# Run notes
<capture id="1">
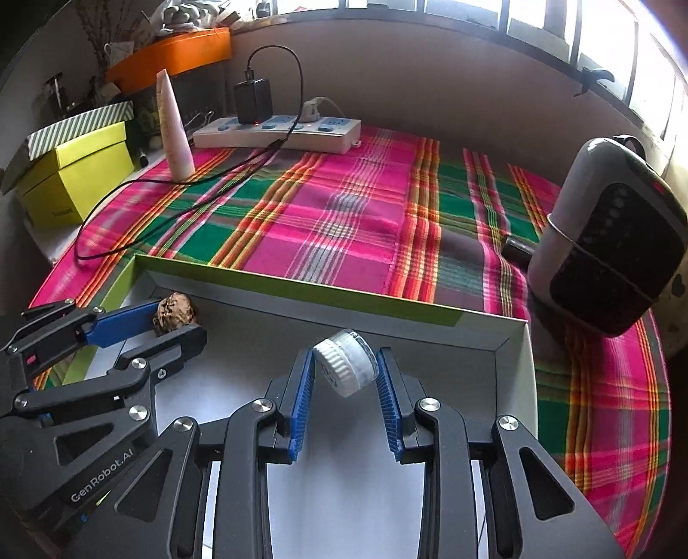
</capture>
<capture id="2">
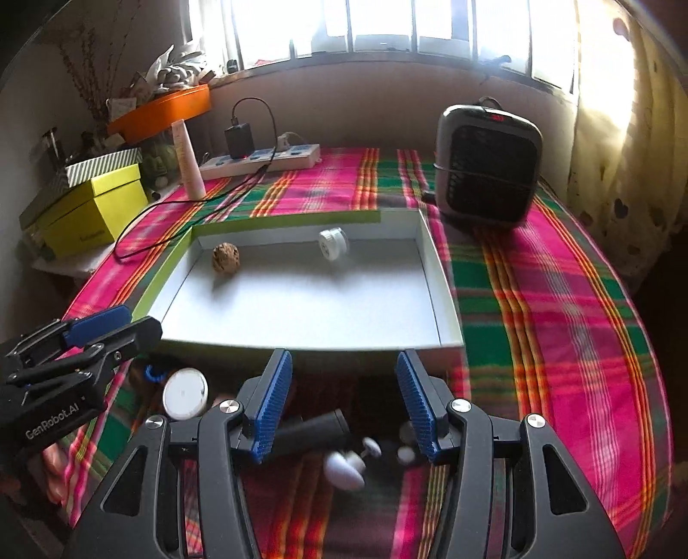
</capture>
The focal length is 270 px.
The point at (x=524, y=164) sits 8 inches from the camera.
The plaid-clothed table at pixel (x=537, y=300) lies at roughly 7 inches from the camera.
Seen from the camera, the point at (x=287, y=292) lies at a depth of 9 inches.
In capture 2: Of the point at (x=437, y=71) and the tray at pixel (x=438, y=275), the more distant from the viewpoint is the point at (x=437, y=71).
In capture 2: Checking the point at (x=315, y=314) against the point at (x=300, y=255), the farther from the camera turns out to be the point at (x=300, y=255).
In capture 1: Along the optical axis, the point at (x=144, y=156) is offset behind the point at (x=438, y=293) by 6 inches.
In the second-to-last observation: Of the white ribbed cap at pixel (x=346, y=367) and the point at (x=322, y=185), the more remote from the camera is the point at (x=322, y=185).
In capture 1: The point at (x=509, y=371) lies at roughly 4 inches from the camera.
